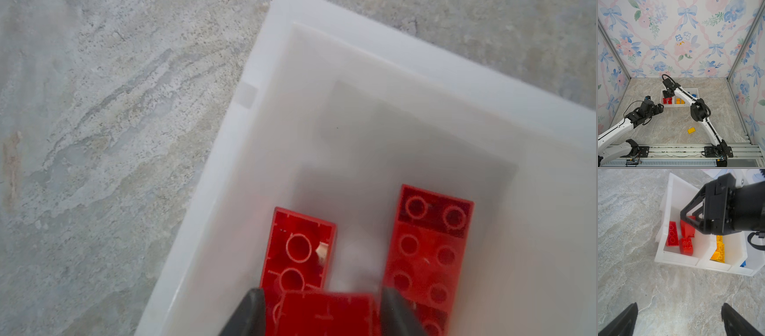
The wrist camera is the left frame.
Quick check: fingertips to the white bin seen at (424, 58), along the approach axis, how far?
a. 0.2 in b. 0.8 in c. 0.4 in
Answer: b
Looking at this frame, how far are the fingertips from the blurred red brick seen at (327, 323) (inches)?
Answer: 0.2 in
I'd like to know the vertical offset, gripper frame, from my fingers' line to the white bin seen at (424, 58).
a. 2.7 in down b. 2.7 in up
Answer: b
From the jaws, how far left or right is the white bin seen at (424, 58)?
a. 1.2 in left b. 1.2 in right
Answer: b
